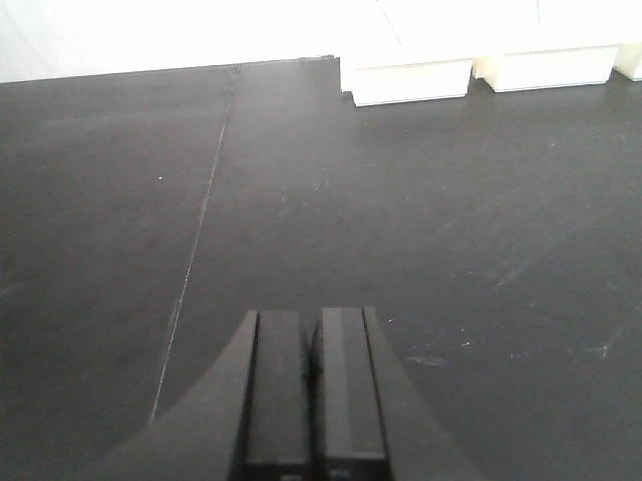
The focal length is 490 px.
Q1. So how far away from us is pixel (x=451, y=459) in this picture? Give it in meters.
A1. 0.067 meters

Q2. Let me know the depth of pixel (x=22, y=152). Give it in meters.
A2. 0.538 meters

Q3. Please tell me whether pixel (x=490, y=17) or pixel (x=597, y=382) is farther from the camera.
A3. Pixel (x=490, y=17)

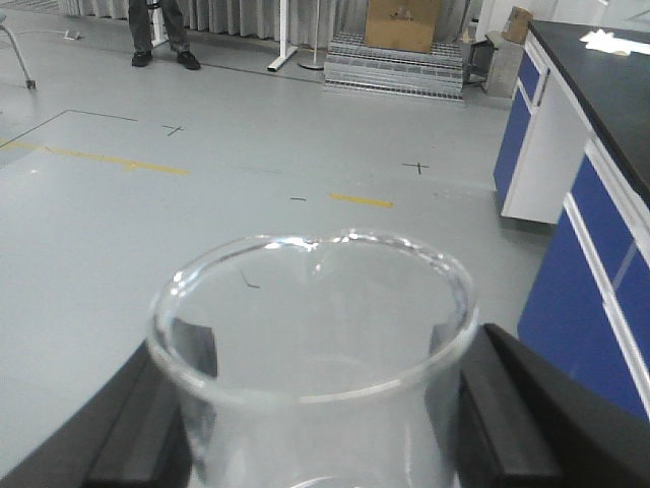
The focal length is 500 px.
Q4. So how far away from us is pixel (x=24, y=172) in this picture? Give it in meters.
A4. 2.244 meters

Q5. Let me know the depth of pixel (x=512, y=468). Give it in meters.
A5. 0.077 meters

Q6. Please tell me whether pixel (x=476, y=441) or pixel (x=128, y=322) is farther from the camera.
A6. Pixel (x=128, y=322)

